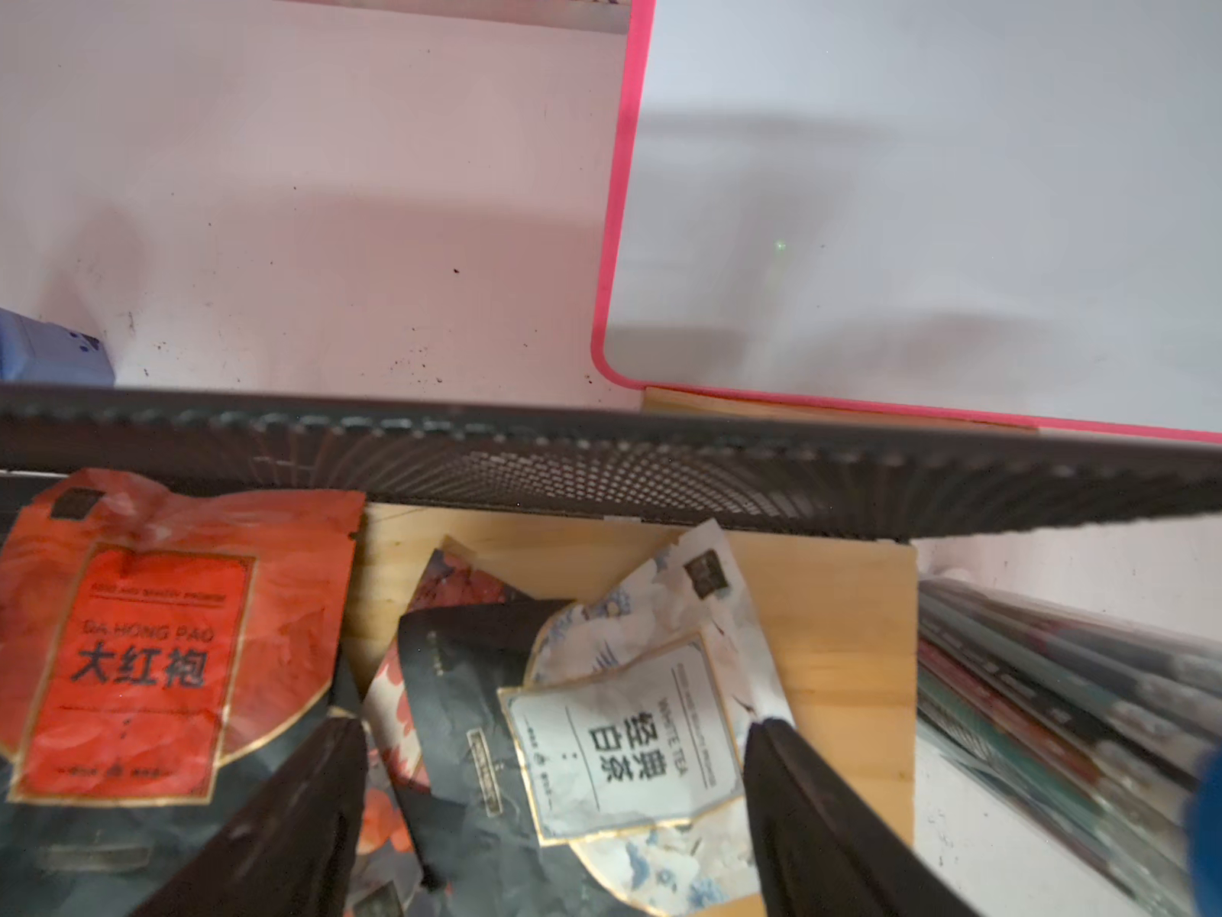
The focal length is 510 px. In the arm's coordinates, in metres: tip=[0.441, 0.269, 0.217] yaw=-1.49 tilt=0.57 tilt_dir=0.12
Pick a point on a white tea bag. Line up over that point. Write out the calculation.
White tea bag: at (634, 746)
Where the gripper would land: (576, 710)
Error right in the picture ≈ 0.013 m
Error up in the picture ≈ -0.007 m
Picture right, in the arm's axes = (cos(yaw), sin(yaw)) = (cos(-1.49), sin(-1.49)) = (0.081, -0.997)
Picture up, in the arm's axes = (-sin(yaw), cos(yaw)) = (0.997, 0.081)
Move = error right × picture right + error up × picture up = 0.013 × (0.081, -0.997) + (-0.007) × (0.997, 0.081) = (-0.006, -0.014) m
New position = tip + move = (0.441, 0.269) + (-0.006, -0.014) = (0.435, 0.255) m
Length of the move = √((-0.006)² + (-0.014)²) = 0.015 m
Lined up before the move (within 0.02 m)? 0.015 < 0.02, so yes
